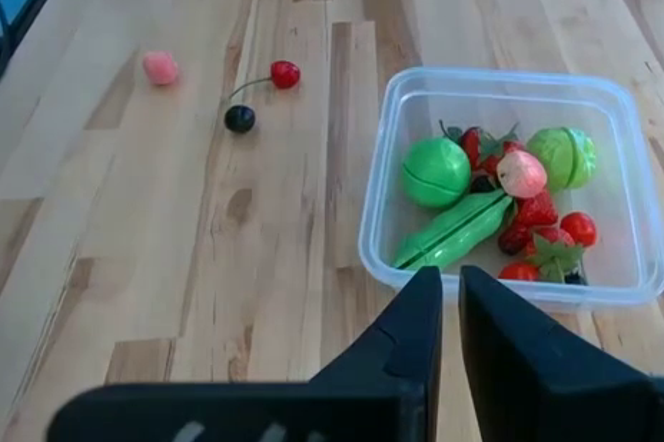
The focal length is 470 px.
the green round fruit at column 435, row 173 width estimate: 0.053 metres.
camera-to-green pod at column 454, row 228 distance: 0.338 metres.
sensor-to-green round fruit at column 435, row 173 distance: 0.360 metres.
